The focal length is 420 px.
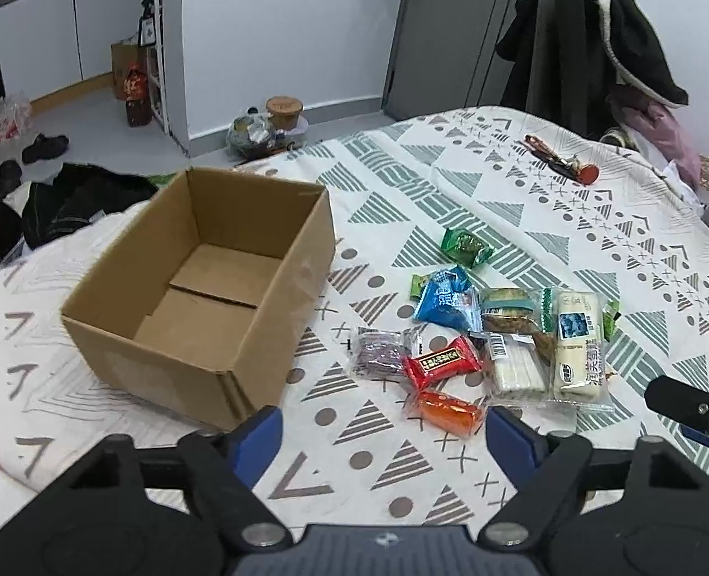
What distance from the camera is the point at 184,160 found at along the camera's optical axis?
4.598 feet

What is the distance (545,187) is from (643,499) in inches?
24.81

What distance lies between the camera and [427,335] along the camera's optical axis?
37.6cm

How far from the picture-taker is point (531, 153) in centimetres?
67.9

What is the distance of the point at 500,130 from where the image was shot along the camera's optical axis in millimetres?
726

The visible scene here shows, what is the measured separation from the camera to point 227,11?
1.120 meters

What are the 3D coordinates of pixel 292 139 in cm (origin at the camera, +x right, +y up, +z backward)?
(-23.3, 54.6, -145.5)

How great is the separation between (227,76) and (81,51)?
133.1 cm

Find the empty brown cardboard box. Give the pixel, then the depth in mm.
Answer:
[205, 298], 391 mm

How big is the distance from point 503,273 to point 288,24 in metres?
1.336

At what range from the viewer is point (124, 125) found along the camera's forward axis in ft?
5.169

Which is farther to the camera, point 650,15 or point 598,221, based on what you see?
point 650,15

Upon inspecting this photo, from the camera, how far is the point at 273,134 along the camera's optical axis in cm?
139.6

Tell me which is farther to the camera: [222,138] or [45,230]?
[222,138]

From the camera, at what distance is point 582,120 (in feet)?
2.368

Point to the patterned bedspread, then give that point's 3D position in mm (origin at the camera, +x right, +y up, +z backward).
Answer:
(584,232), at (327, 84, -525)

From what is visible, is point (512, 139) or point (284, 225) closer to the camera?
point (284, 225)

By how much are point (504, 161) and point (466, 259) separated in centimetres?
29.1

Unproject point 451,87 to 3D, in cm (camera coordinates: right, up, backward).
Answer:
(37.4, 81.3, -150.6)
